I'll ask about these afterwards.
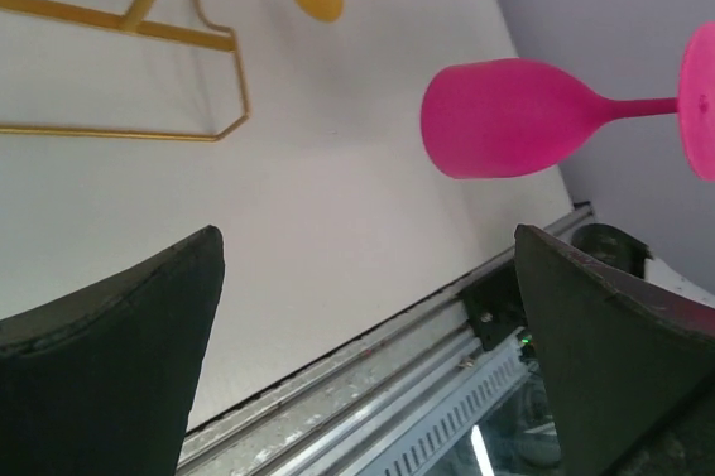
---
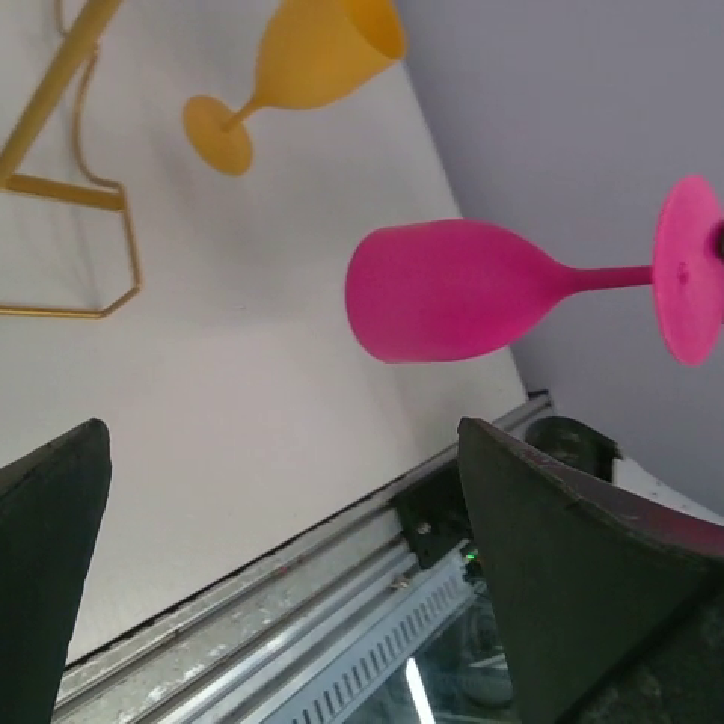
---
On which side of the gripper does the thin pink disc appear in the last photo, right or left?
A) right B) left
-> A)
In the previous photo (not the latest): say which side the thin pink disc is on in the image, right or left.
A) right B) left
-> A)
